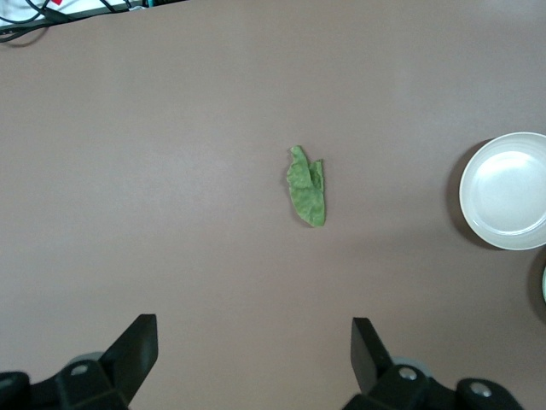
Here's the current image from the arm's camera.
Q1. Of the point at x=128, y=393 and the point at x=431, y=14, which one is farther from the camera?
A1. The point at x=431, y=14

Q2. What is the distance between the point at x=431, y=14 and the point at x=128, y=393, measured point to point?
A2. Roughly 68.0 centimetres

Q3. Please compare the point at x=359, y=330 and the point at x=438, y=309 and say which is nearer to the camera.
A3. The point at x=359, y=330

